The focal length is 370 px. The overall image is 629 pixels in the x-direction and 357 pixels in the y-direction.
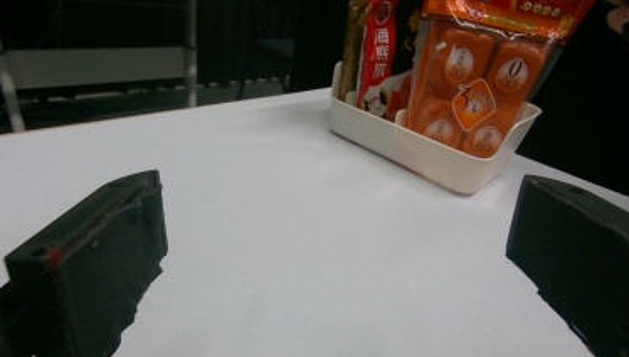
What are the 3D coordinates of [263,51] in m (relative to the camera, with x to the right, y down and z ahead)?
(-0.260, -0.643, 1.834)

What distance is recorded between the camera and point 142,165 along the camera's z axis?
360mm

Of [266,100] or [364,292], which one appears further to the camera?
[266,100]

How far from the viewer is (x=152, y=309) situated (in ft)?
0.73

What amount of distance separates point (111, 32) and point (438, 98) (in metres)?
1.85

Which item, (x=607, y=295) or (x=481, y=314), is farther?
(x=481, y=314)

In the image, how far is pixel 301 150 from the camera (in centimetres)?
45.1

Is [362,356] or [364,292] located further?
[364,292]

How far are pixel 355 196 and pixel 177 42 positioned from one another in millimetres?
1972

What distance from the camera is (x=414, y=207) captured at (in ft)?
1.24

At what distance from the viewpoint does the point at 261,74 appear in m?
2.69

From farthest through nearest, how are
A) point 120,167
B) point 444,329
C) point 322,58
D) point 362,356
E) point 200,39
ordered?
point 200,39
point 322,58
point 120,167
point 444,329
point 362,356

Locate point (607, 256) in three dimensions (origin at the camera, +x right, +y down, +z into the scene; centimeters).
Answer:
(4.9, 1.3, 6.2)

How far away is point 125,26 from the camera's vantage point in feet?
5.79

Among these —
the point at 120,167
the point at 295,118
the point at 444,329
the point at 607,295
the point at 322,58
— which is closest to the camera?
the point at 607,295

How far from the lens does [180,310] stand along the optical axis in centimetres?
22.7

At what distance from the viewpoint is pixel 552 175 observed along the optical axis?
50.7cm

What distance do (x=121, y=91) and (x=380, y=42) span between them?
2085 mm

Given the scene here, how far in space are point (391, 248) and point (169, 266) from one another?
0.588ft

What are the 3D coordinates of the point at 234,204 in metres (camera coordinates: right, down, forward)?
(-0.073, 0.024, 0.332)

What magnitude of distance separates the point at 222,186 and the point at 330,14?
1242 millimetres

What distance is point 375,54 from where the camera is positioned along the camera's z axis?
43.4cm

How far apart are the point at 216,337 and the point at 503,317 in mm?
204
